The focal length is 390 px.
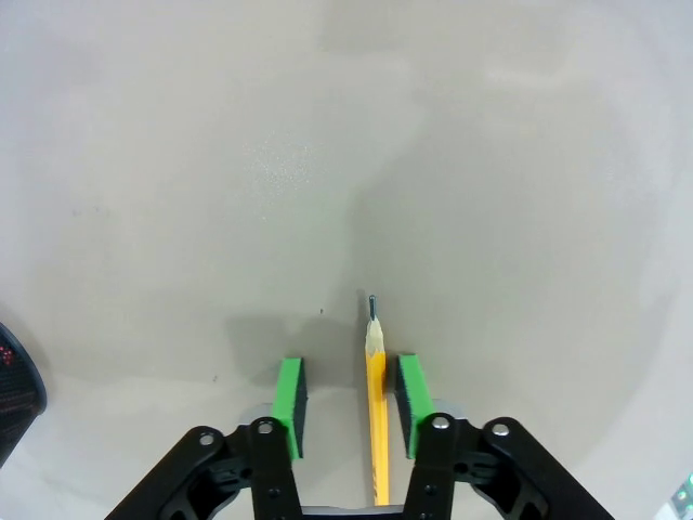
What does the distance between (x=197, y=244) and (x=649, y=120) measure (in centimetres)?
18.0

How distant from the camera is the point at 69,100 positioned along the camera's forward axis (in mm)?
113

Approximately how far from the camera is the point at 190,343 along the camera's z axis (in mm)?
156

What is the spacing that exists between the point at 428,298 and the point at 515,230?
41mm

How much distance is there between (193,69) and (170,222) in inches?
2.18

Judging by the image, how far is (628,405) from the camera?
0.173 m

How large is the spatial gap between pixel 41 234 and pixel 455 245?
17.3 cm

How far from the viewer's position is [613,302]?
0.145 metres

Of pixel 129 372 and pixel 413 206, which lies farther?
pixel 129 372

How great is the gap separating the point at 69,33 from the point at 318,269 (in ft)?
0.443

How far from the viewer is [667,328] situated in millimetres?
151

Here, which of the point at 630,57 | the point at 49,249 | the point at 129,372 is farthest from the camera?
the point at 129,372

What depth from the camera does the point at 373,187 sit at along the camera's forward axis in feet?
0.420

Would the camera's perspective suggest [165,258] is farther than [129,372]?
No

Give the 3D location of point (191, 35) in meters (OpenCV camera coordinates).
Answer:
(-0.051, -0.077, 0.106)

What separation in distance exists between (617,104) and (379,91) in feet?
0.292

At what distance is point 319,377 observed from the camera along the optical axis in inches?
6.38

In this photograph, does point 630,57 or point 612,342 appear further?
point 612,342

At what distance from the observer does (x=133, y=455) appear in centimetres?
19.5

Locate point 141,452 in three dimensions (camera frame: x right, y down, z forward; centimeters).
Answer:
(-12.1, 10.7, 19.2)

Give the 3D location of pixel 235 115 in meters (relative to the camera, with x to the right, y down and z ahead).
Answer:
(-0.036, -0.051, 0.118)

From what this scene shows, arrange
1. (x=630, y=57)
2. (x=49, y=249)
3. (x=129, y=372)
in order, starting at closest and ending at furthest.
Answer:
(x=630, y=57) < (x=49, y=249) < (x=129, y=372)

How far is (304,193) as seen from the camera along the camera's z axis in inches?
5.09
